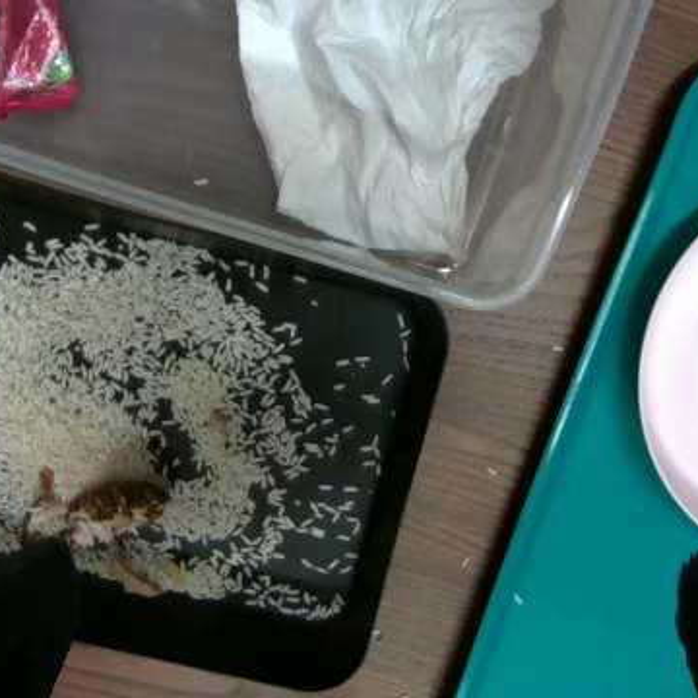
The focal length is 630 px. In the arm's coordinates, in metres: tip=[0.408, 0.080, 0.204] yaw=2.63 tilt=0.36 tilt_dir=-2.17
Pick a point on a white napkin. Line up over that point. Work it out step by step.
White napkin: pixel (377, 74)
Going straight down, the gripper lands at: (366, 380)
Offset right in the image ≈ 0.004 m
Offset up in the image ≈ 0.130 m
Image right, in the arm's axes = (cos(yaw), sin(yaw)) = (cos(2.63), sin(2.63)) = (-0.872, 0.490)
Image up, in the arm's axes = (-sin(yaw), cos(yaw)) = (-0.490, -0.872)
Move = offset right * image right + offset up * image up = 0.004 * (-0.872, 0.490) + 0.130 * (-0.490, -0.872) = (-0.067, -0.111) m
Goal = tip + move = (0.408, 0.080) + (-0.067, -0.111) = (0.341, -0.031) m
Length of the move = sqrt((-0.067)^2 + (-0.111)^2) = 0.130 m
Lined up to begin with (within 0.02 m)? 0.130 >= 0.02, so no
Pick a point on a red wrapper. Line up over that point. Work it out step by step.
Red wrapper: pixel (12, 68)
Going straight down, the gripper lands at: (366, 380)
Offset right in the image ≈ -0.149 m
Offset up in the image ≈ 0.134 m
Image right, in the arm's axes = (cos(yaw), sin(yaw)) = (cos(2.63), sin(2.63)) = (-0.872, 0.490)
Image up, in the arm's axes = (-sin(yaw), cos(yaw)) = (-0.490, -0.872)
Move = offset right * image right + offset up * image up = -0.149 * (-0.872, 0.490) + 0.134 * (-0.490, -0.872) = (0.064, -0.190) m
Goal = tip + move = (0.408, 0.080) + (0.064, -0.190) = (0.472, -0.110) m
Length of the move = sqrt(0.064^2 + (-0.190)^2) = 0.200 m
Lined up to begin with (within 0.02 m)? 0.200 >= 0.02, so no
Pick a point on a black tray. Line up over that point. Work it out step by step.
Black tray: pixel (227, 638)
Going straight down, the gripper lands at: (366, 380)
Offset right in the image ≈ -0.069 m
Offset up in the image ≈ -0.132 m
Image right, in the arm's axes = (cos(yaw), sin(yaw)) = (cos(2.63), sin(2.63)) = (-0.872, 0.490)
Image up, in the arm's axes = (-sin(yaw), cos(yaw)) = (-0.490, -0.872)
Move = offset right * image right + offset up * image up = -0.069 * (-0.872, 0.490) + (-0.132) * (-0.490, -0.872) = (0.125, 0.081) m
Goal = tip + move = (0.408, 0.080) + (0.125, 0.081) = (0.533, 0.161) m
Length of the move = sqrt(0.125^2 + 0.081^2) = 0.149 m
Lined up to begin with (within 0.02 m)? 0.149 >= 0.02, so no
